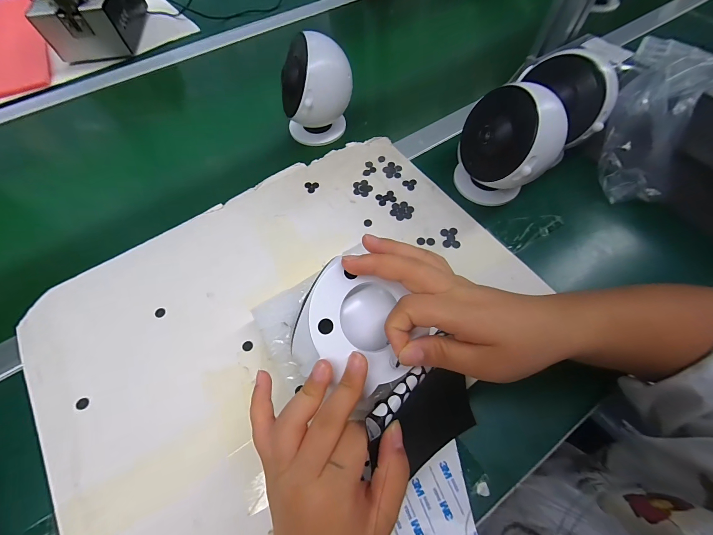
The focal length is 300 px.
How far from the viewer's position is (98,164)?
0.899 metres

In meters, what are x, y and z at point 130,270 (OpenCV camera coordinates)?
(-0.259, 0.003, 0.347)

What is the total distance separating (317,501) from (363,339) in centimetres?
9.4

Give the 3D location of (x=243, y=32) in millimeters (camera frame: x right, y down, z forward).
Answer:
(-233, -487, 628)

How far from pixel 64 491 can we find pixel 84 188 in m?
0.932

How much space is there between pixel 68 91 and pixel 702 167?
3.115 feet

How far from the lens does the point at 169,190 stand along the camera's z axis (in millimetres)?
1056

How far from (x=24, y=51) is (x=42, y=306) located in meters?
0.611

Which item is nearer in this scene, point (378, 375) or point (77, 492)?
point (378, 375)

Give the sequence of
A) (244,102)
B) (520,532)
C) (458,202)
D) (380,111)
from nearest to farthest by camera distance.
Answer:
1. (520,532)
2. (458,202)
3. (380,111)
4. (244,102)

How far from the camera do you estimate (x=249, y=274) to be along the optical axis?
0.359 meters

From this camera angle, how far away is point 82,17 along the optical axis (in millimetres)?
511

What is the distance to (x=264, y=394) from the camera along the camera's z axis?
0.205 meters

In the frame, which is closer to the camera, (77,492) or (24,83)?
(77,492)

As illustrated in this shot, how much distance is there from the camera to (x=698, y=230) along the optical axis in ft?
1.224

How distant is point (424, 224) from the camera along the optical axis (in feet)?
1.251

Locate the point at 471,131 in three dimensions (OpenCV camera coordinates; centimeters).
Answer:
(13.5, -16.0, 35.7)

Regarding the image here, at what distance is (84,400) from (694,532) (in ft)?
1.510

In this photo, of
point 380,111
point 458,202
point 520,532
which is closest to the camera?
point 520,532

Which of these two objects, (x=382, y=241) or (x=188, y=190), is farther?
(x=188, y=190)

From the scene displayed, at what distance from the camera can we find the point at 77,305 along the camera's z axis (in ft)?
1.072

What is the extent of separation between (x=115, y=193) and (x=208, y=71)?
0.483 m

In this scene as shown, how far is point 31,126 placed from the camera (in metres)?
0.766
